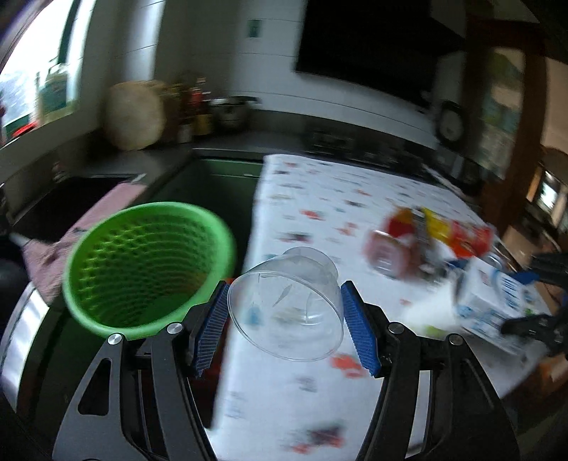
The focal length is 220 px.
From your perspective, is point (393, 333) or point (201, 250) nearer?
point (393, 333)

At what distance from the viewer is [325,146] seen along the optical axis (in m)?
0.99

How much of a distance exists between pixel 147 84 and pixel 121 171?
1.183 ft

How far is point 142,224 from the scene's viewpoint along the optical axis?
353 millimetres

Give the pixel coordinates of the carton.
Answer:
(497, 305)

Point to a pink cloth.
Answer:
[87, 225]

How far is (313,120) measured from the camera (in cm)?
119.8

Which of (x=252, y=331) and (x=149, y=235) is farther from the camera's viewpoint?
(x=149, y=235)

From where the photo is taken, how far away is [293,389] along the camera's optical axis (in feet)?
0.54

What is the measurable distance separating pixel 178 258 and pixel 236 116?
0.86 metres

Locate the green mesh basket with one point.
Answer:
(149,262)

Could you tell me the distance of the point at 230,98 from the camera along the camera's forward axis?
0.94 metres

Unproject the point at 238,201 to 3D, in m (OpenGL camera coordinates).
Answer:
(-0.202, 0.119, -0.907)

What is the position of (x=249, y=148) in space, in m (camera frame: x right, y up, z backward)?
(-0.145, 0.322, -0.823)

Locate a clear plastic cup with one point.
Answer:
(288,301)

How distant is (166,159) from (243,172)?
0.31 meters

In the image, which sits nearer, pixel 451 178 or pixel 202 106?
pixel 202 106

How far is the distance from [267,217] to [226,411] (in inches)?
12.54

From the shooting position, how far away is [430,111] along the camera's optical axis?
1106 mm

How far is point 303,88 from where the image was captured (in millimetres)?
1086

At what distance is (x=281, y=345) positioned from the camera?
0.12 m
